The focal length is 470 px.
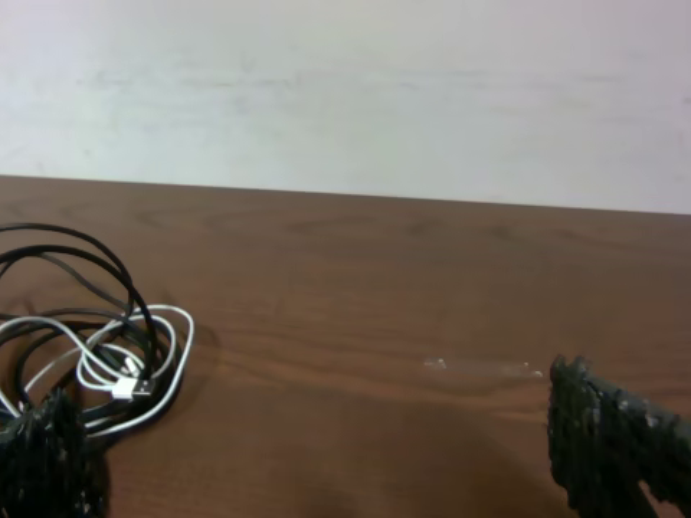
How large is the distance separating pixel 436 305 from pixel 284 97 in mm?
325

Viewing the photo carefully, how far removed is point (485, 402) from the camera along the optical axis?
326mm

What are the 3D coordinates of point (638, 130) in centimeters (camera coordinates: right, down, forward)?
(32.5, -14.4, 55.0)

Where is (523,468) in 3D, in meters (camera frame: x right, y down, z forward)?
(0.103, 0.123, 0.284)

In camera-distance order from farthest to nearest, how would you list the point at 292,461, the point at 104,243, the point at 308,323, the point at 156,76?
the point at 156,76 > the point at 104,243 > the point at 308,323 > the point at 292,461

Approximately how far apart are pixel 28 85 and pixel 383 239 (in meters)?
0.533

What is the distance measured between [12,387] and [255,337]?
18.1 cm

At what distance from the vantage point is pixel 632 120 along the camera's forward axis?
1.791 ft

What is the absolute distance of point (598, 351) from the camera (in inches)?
14.72

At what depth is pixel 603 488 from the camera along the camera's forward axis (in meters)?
0.085

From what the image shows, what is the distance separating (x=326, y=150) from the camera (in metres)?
0.601

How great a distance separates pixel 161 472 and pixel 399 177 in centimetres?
44.9

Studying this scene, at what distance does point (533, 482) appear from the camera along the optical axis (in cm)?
27.6

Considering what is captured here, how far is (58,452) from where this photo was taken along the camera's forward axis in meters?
0.078

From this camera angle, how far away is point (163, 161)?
25.01 inches

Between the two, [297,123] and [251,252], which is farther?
[297,123]

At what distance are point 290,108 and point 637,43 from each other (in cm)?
37.7

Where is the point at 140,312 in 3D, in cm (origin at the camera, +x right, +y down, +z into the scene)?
(-16.8, 4.4, 36.7)

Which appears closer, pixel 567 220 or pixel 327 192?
pixel 567 220

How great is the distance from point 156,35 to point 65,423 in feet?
1.933

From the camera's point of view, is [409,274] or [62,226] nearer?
[409,274]

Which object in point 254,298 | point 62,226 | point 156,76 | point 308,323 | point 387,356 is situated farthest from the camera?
point 156,76

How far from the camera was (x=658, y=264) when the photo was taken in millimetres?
490
